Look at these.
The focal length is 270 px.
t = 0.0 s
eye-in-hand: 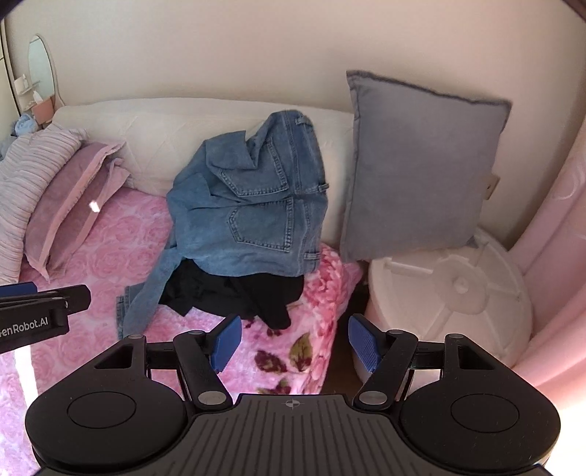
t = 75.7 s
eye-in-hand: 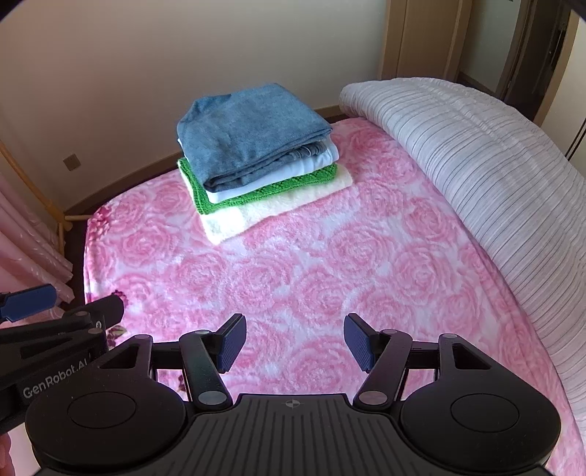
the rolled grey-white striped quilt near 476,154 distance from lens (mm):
486
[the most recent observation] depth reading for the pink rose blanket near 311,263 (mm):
500
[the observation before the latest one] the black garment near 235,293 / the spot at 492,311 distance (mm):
624
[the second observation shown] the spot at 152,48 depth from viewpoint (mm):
829
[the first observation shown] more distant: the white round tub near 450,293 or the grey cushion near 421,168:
white round tub
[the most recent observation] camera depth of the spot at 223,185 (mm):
418
